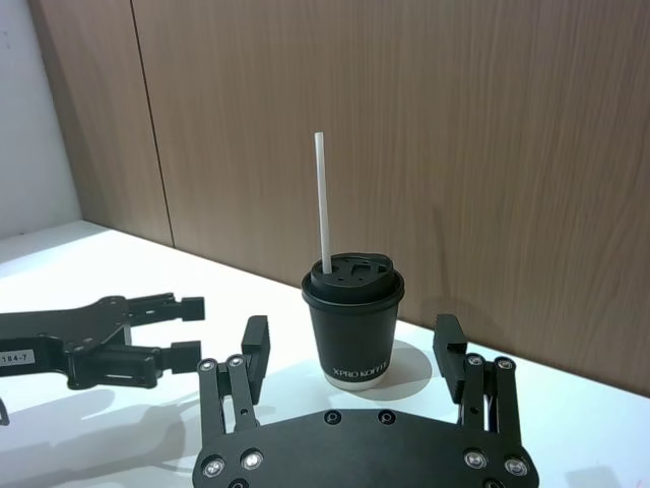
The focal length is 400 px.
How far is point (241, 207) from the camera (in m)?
0.582
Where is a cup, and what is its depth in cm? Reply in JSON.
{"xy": [352, 302], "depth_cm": 32.0}
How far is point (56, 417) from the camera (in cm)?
34.8
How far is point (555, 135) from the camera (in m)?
0.321
